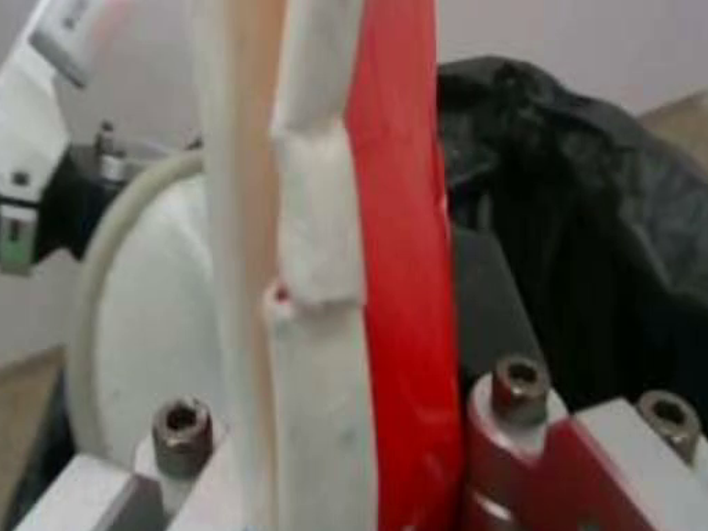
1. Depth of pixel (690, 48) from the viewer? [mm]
Close to 1035 mm.
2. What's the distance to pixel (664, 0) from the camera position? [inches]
37.8 in, roughly.
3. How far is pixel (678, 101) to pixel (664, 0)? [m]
Around 0.163 m, point to point.
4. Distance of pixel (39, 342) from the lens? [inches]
About 27.3 in.
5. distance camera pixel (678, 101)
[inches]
42.4 in or so.
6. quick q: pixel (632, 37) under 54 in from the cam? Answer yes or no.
Yes.
